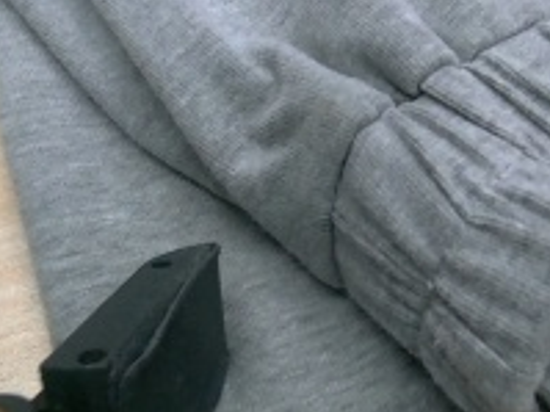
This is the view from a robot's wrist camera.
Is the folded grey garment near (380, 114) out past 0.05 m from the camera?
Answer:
Yes.
